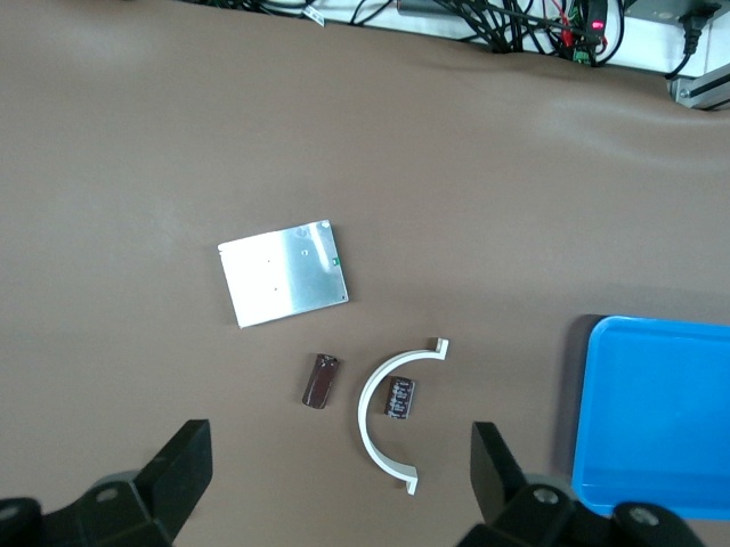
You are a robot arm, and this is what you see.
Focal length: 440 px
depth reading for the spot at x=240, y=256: 505 millimetres
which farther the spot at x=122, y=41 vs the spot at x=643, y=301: the spot at x=643, y=301
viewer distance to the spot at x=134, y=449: 536 millimetres
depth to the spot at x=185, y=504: 130 millimetres
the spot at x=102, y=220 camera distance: 525 millimetres
